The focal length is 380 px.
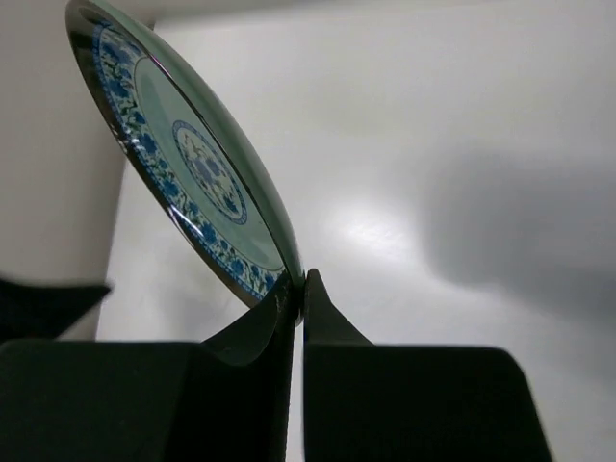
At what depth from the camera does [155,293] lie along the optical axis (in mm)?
618

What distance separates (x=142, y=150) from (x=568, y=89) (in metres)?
0.34

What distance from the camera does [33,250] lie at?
25.96 inches

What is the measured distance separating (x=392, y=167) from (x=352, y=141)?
60 millimetres

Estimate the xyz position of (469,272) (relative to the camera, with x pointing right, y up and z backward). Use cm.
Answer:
(14.5, -4.2, -35.8)

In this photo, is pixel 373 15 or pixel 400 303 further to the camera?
pixel 373 15

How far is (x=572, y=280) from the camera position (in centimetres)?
31.3

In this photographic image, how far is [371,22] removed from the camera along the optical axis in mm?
433

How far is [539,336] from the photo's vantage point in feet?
1.06

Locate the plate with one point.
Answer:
(193, 168)

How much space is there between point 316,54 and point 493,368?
0.50 m

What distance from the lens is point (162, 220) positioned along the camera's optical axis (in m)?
0.62

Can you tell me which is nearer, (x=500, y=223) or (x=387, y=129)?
(x=500, y=223)

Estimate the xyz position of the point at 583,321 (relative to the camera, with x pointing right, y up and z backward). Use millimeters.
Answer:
(220, -77, -307)

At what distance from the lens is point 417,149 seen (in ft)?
1.29

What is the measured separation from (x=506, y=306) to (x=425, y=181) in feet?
0.46

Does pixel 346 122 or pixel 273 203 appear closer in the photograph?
pixel 273 203

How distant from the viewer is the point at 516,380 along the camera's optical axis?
32 millimetres
